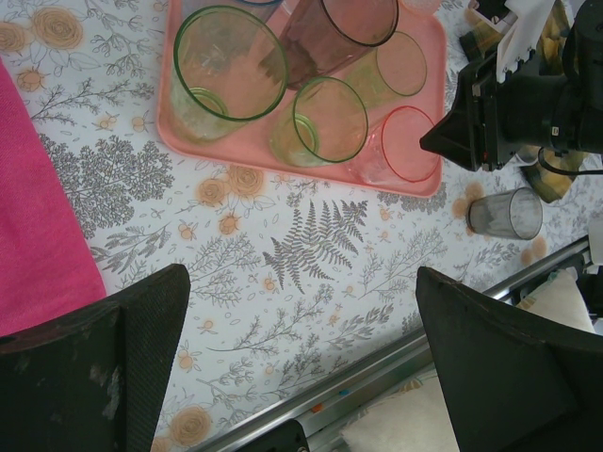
Along the direction of approach, how far does the magenta cloth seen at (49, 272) lie ahead of the tips? Reply in plain English.

About 84 mm.

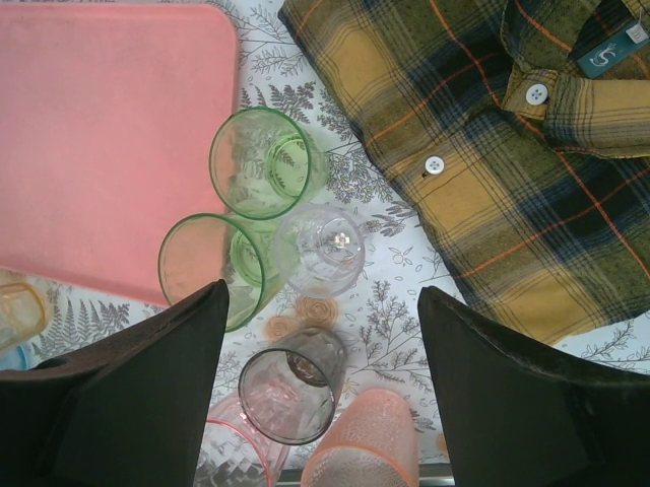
Along the direction of approach, how far does the plaid cloth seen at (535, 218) lie ahead of the tips? Reply in plain English.

About 98 mm.

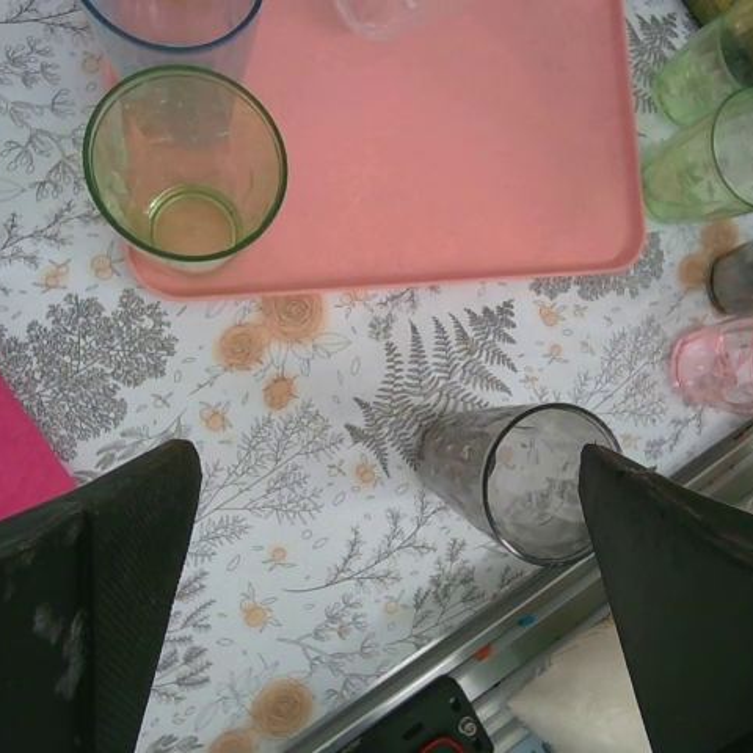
Along the direction of approach, how far does the salmon-pink tray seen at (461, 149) lie ahead of the tips? Reply in plain English.

About 333 mm.

